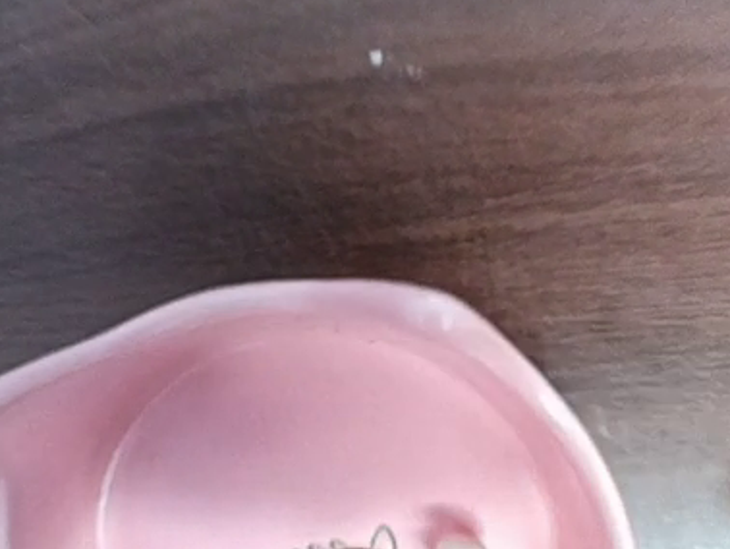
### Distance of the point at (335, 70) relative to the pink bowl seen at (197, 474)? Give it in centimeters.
Just about 9.7 centimeters.

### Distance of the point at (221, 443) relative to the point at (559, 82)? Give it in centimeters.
Just about 11.2 centimeters.

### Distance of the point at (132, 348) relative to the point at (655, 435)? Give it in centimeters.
Just about 11.6 centimeters.

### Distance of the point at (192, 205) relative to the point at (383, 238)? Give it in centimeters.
Just about 4.5 centimeters.

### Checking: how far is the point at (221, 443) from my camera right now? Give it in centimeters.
Roughly 13.6 centimeters.

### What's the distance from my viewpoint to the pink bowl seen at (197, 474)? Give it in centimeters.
Around 13.7 centimeters.

